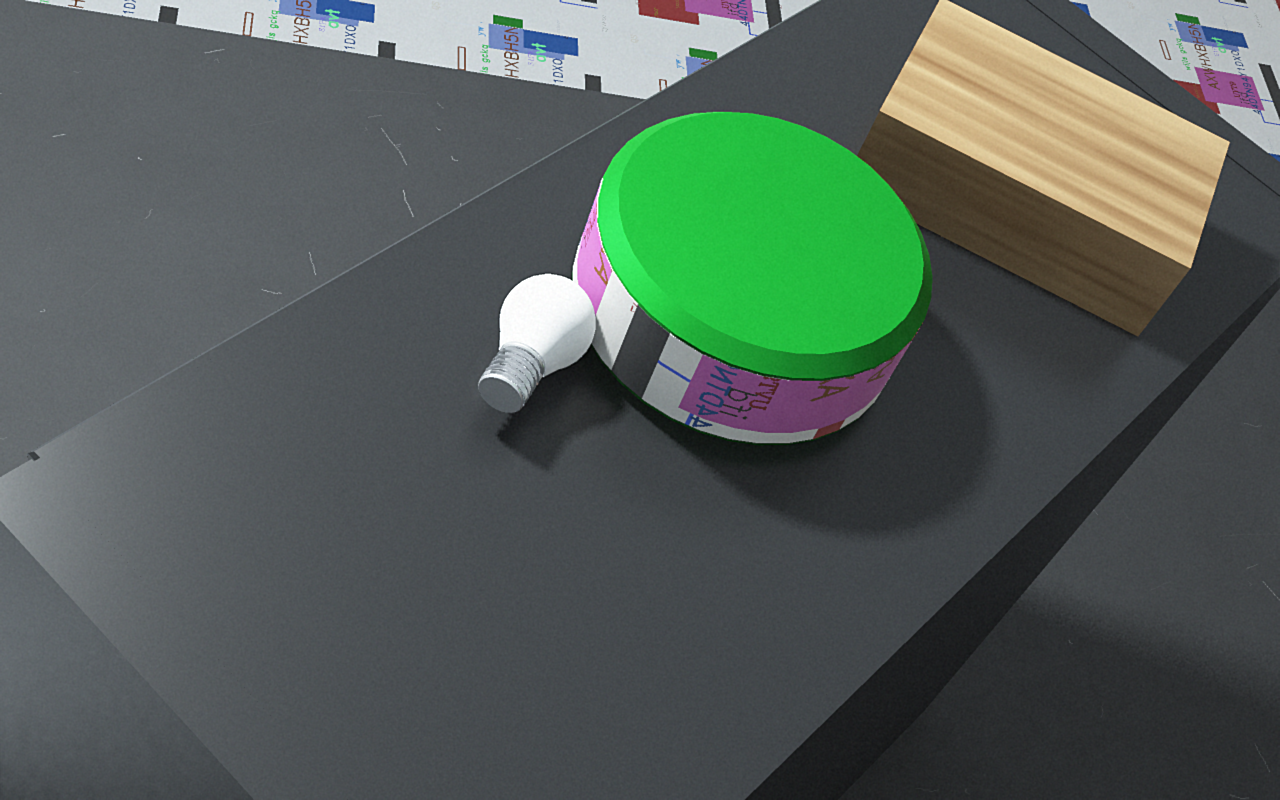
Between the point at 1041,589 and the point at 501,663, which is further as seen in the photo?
the point at 1041,589

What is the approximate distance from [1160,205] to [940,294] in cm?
6.4

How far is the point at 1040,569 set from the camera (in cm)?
67.5

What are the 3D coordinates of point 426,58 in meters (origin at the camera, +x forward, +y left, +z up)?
(2.227, 0.272, 0.435)

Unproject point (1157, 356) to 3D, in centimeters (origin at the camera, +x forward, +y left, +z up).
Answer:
(48.0, -14.2, 1.2)

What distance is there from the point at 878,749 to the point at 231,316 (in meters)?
0.36

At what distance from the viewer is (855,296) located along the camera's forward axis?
0.41m

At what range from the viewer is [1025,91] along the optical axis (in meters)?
0.49

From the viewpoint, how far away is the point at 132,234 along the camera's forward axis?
0.84 metres

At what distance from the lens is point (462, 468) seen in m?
0.40

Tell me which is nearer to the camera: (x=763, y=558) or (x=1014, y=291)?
(x=763, y=558)

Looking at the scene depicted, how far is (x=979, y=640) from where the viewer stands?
27.89 inches

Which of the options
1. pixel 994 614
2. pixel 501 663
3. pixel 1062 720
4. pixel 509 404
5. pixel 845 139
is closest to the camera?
pixel 501 663

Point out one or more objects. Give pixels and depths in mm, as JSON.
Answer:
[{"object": "bulb", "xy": [537, 338], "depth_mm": 403}, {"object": "can", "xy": [751, 277], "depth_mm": 409}]

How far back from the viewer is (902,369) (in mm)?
453

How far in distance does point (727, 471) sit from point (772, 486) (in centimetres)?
1.1

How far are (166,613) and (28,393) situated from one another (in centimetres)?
44.9

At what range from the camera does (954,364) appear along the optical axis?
18.05 inches
